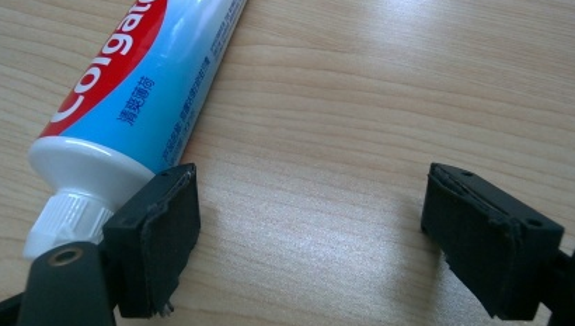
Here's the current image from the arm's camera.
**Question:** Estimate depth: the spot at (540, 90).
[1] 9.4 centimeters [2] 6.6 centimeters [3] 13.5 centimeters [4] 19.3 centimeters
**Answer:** 3

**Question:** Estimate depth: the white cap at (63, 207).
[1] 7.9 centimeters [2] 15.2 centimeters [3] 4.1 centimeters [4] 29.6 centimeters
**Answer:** 1

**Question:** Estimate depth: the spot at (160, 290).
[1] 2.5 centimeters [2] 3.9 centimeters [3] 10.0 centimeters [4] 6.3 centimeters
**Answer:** 4

